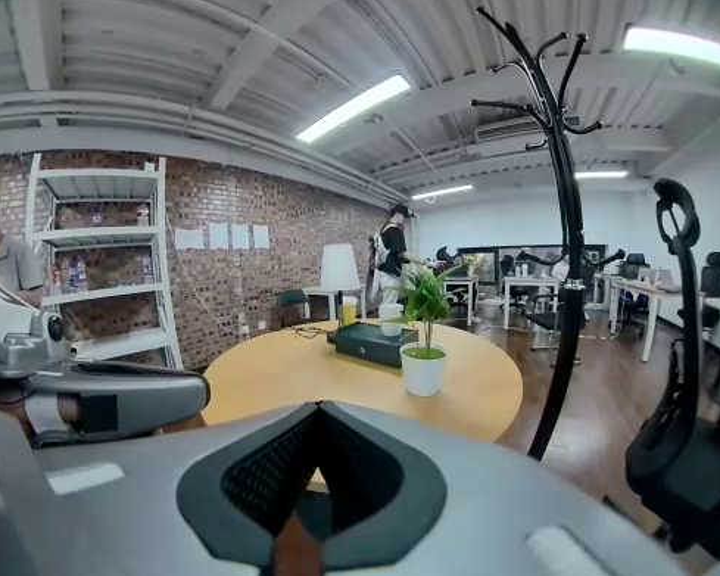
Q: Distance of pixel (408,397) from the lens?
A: 0.477 m
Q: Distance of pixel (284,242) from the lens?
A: 2.883 m
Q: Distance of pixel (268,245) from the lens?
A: 2.669 m
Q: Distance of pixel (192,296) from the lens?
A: 1.905 m
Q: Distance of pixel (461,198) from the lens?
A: 4.726 m
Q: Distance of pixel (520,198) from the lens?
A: 4.156 m
